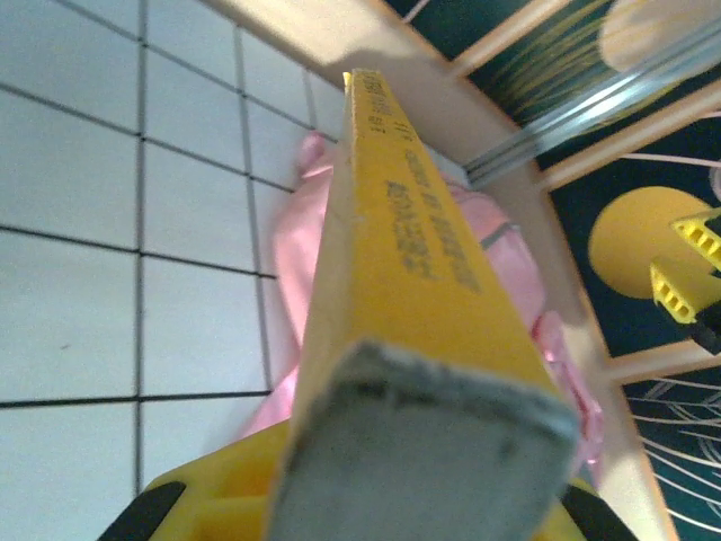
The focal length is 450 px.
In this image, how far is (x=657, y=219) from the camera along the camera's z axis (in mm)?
692

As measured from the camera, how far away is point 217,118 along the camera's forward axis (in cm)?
41.5

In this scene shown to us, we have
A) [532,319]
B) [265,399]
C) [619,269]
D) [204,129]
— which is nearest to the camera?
[265,399]

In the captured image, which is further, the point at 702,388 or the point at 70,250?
the point at 702,388

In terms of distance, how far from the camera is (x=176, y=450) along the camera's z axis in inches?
11.00

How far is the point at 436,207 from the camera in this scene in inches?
2.91

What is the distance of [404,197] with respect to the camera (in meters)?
0.07

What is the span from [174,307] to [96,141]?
13.1 cm

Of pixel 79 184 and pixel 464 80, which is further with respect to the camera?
pixel 464 80

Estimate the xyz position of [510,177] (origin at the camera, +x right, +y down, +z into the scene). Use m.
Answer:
(0.296, -0.186, 0.863)

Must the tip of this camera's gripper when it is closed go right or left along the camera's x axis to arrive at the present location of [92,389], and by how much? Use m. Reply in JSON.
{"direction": "left", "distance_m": 0.157}

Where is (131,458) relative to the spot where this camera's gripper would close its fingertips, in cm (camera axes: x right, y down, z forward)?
(-13.5, 7.4, 16.6)

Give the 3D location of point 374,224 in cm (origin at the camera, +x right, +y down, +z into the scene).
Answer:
(0.2, -0.7, 6.3)

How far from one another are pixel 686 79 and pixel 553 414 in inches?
34.57

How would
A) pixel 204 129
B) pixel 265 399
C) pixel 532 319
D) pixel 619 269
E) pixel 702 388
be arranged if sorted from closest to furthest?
pixel 265 399 < pixel 204 129 < pixel 532 319 < pixel 702 388 < pixel 619 269

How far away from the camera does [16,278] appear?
25.0 centimetres

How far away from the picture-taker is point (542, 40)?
63.0 centimetres

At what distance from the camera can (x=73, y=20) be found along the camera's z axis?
33.9 cm

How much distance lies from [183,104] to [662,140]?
714 mm

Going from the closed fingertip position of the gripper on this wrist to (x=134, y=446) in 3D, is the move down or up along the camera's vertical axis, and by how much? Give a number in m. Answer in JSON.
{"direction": "down", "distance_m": 0.069}

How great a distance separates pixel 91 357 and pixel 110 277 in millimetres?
54

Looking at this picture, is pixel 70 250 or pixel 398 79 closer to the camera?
pixel 70 250

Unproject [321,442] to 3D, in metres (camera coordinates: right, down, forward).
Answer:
(-0.003, 0.015, 0.040)

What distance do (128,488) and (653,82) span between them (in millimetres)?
866

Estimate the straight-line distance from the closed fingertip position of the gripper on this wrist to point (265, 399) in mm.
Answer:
265

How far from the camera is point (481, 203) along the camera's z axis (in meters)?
0.47

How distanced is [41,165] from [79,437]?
17.2 centimetres
